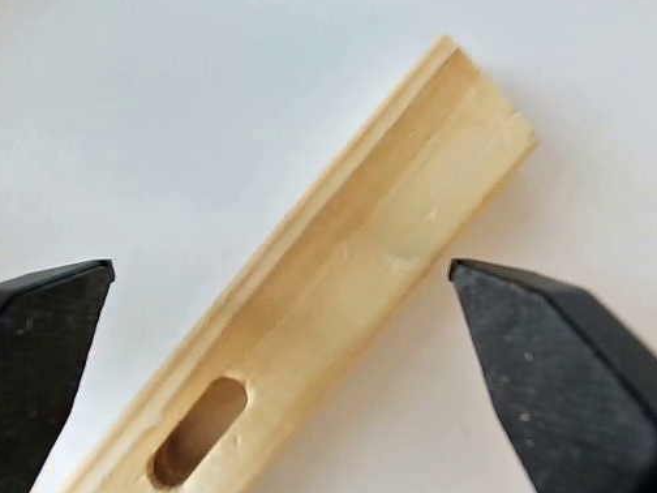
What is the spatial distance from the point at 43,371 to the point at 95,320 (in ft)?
0.061

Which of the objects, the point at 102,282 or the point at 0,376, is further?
the point at 102,282

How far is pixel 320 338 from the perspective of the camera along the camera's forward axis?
0.352 ft

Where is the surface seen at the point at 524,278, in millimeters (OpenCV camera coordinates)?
(37, 6, 80)

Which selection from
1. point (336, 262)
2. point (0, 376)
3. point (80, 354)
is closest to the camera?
point (0, 376)

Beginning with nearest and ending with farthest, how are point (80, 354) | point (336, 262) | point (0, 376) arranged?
point (0, 376) < point (80, 354) < point (336, 262)

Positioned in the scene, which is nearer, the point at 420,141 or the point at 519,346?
the point at 519,346

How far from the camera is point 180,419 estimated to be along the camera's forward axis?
103mm

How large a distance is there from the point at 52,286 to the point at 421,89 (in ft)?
0.330

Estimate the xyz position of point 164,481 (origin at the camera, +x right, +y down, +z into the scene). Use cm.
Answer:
(-4.4, 6.3, 10.3)

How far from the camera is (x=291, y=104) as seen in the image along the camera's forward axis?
125 mm

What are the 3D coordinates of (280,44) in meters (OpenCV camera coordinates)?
(-0.015, -0.064, 0.125)

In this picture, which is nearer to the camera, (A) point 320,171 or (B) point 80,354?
(B) point 80,354

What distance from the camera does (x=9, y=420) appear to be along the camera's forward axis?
2.36 inches

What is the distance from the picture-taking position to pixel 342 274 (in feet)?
0.355

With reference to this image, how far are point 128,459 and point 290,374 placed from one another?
1.91 inches

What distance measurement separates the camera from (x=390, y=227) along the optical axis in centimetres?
11.0

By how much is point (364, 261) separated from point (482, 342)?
36mm

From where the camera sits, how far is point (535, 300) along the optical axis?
0.071m

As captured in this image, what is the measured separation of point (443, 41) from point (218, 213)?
3.18 inches

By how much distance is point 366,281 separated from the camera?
10.9 cm

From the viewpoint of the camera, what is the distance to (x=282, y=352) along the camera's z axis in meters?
0.106
